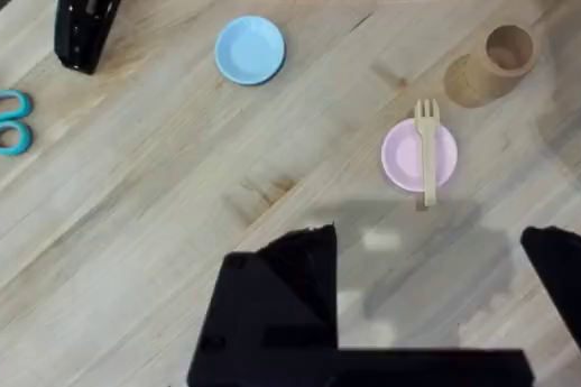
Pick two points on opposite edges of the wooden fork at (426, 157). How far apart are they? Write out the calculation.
Real size ≈ 11.6 cm
Opposite edges: (426, 99), (426, 206)
Size in pixels = 206 - 99 = 107 px
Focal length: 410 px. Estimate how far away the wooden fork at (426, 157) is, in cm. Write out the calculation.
Distance = focal length × real size / size in pixels = 410 × 11.6 / 107 = 44.4 cm
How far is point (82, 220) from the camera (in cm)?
46.5
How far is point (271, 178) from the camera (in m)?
0.453
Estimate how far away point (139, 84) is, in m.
0.474
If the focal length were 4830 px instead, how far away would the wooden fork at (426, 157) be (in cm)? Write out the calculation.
Distance = focal length × real size / size in pixels = 4830 × 11.6 / 107 = 523.6 cm
